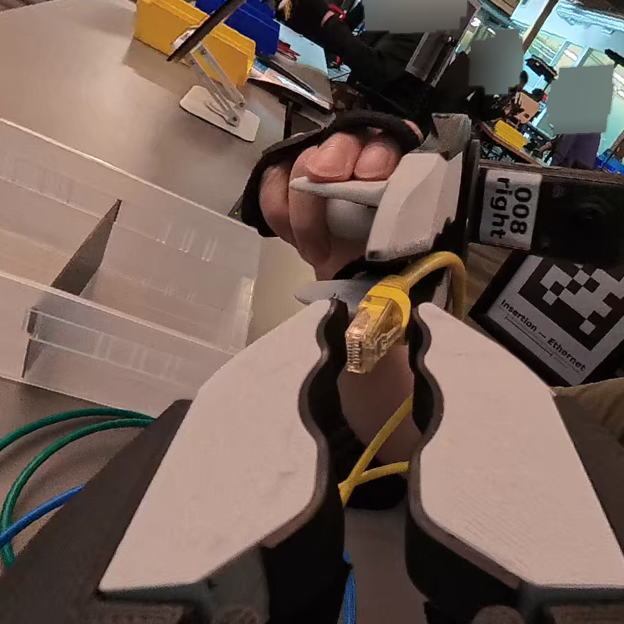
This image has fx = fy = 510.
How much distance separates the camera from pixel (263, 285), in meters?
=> about 0.683 meters
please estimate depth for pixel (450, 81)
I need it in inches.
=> about 84.4 inches
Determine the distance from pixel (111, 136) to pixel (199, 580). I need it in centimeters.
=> about 94.1 centimeters
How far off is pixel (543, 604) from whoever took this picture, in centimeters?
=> about 5.7 centimeters
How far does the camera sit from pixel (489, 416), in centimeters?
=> about 8.5 centimeters
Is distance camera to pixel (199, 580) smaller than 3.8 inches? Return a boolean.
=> true
